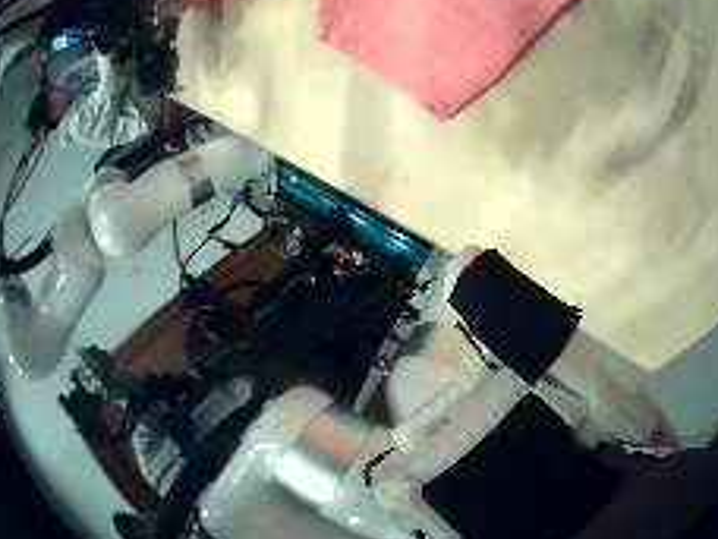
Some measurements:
**Question:** Need depth of pixel <398, 197> from the camera.
A: 49cm
B: 184cm
C: 25cm
D: 95cm
**Answer:** C

**Question:** Depth to pixel <404, 256>, please.
A: 38cm
B: 25cm
**Answer:** A

**Question:** Along the viewing direction, how far away is pixel <291, 127>?
A: 48cm
B: 27cm
C: 15cm
**Answer:** B

**Question:** Can you tell how far pixel <571, 288> is from the camera?
A: 20cm
B: 40cm
C: 76cm
**Answer:** A

**Question:** depth check: pixel <319, 165> vs pixel <373, 111>, which is farther
A: pixel <319, 165>
B: pixel <373, 111>
**Answer:** A

**Question:** please estimate depth for pixel <552, 285>
A: 31cm
B: 22cm
C: 15cm
**Answer:** B

**Question:** In the actual world, pixel <552, 285> is how far from pixel <571, 288>?
**Answer:** 2cm.

